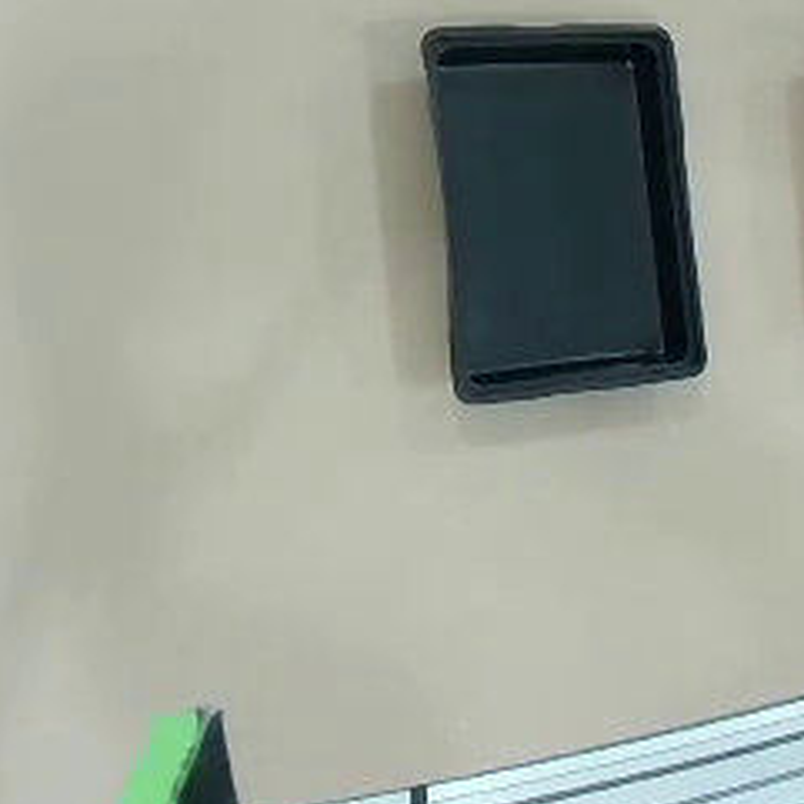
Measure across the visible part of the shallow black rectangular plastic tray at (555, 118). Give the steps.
Physical span ≈ 18.8 cm
Opposite edges: (549, 29), (580, 388)
Span in pixels = √((580 − 549)² + (388 − 29)²) = 360 px
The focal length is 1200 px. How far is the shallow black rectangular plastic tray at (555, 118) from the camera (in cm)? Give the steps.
Distance from the camera = focal length × physical span / span in pixels = 1200 × 18.8 / 360 = 62.7 cm
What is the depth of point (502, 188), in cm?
62.9
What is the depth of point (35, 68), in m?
0.55
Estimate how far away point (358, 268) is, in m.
0.60
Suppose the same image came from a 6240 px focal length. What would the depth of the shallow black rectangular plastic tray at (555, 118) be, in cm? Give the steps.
Distance from the camera = focal length × physical span / span in pixels = 6240 × 18.8 / 360 = 325.9 cm
